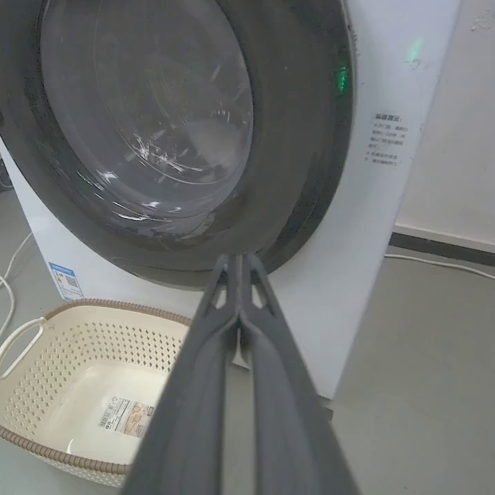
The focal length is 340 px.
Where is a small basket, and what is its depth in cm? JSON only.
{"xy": [69, 403], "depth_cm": 59.0}
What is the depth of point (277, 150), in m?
0.317
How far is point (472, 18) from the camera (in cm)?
61.9
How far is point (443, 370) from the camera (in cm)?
63.7
